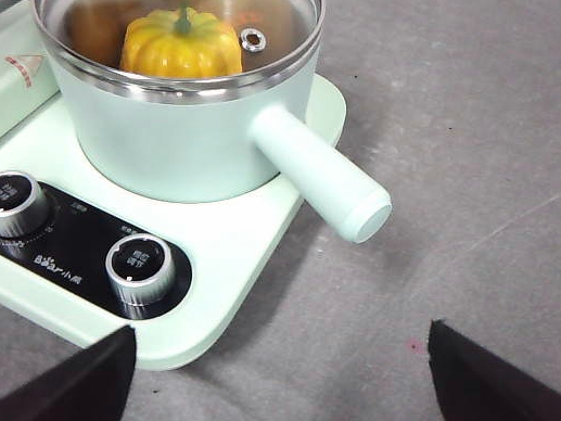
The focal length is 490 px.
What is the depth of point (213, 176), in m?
0.284
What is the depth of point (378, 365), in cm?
30.8
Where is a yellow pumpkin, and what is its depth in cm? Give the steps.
Position in the image: (182, 42)
Opposite edges: (124, 42), (239, 42)
Apparent span = 239 - 124 = 115 px
Physical span ≈ 7.3 cm
Depth = focal length · physical span / apparent span = 490 · 7.3 / 115 = 31.1 cm
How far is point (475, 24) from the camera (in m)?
0.548
